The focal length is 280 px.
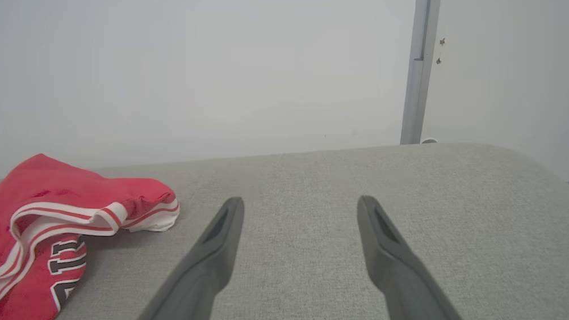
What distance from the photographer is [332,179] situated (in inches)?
14.32

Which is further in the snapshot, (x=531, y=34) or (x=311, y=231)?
(x=531, y=34)

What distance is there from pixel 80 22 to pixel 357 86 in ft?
1.750

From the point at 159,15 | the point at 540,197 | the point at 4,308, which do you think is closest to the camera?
the point at 4,308

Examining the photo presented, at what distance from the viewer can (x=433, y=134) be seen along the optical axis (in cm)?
63.4

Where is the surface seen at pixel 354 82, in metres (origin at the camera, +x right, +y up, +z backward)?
(0.140, 0.155, -0.555)

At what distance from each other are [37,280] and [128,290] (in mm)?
72

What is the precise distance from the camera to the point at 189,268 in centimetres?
7.7

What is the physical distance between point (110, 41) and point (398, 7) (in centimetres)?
53.4

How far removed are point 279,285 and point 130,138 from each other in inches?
20.62

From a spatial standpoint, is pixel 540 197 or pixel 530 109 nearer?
pixel 540 197

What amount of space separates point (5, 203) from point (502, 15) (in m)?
0.803

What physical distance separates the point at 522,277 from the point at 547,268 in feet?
0.091

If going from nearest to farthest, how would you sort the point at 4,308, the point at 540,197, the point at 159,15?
the point at 4,308 → the point at 540,197 → the point at 159,15

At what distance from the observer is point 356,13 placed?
49.5 centimetres

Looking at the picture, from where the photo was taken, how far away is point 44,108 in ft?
1.921

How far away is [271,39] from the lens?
517mm

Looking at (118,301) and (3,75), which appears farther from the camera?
(3,75)

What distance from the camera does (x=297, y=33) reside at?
1.681 feet

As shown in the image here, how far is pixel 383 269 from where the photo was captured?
80 mm

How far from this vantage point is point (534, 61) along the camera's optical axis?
0.555 m

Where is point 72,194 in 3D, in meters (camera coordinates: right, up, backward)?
(-0.189, -0.031, -0.253)

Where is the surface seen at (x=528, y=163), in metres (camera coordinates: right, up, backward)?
(0.345, -0.005, -0.378)
